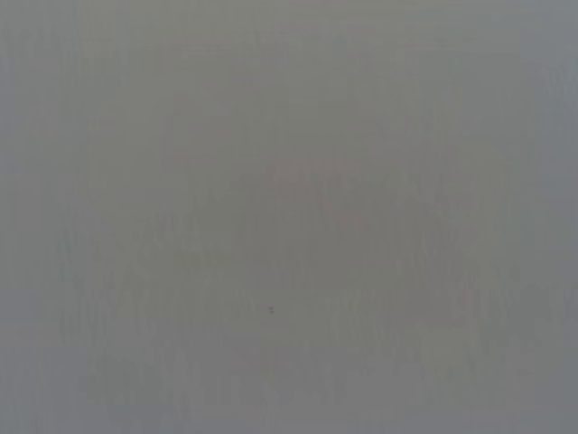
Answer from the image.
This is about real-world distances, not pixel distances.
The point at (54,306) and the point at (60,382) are 3.8 cm apart.
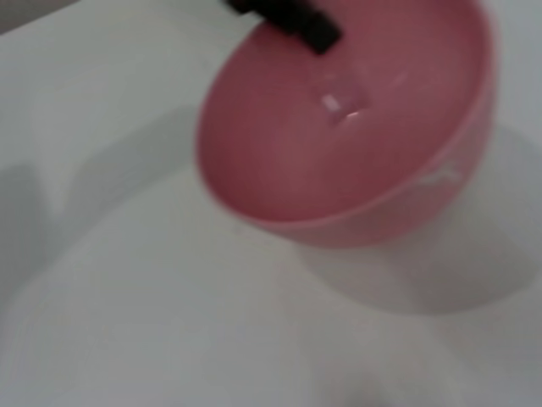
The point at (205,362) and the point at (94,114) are 24.0 cm apart.
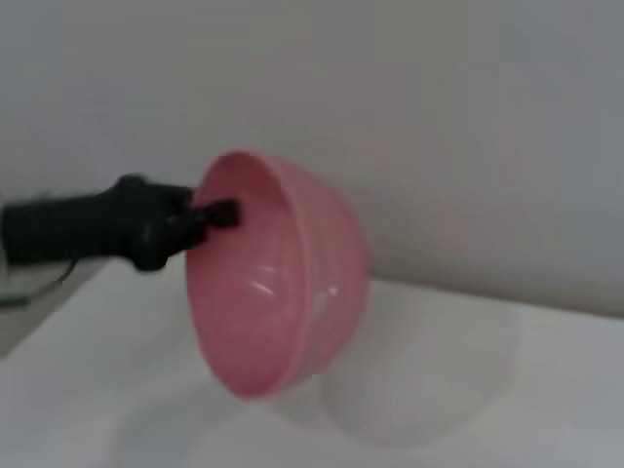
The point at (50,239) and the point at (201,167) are 25.6 cm apart.
